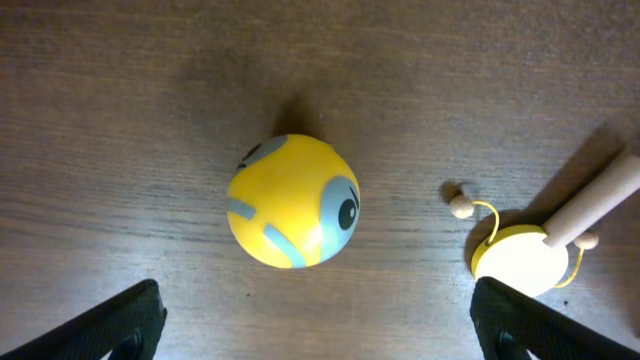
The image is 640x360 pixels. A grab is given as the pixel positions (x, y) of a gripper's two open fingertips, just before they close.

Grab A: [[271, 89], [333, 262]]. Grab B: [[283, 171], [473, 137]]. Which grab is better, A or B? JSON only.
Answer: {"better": "A", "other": "finger_hits_object"}

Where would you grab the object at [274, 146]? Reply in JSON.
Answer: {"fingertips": [[210, 170], [379, 205]]}

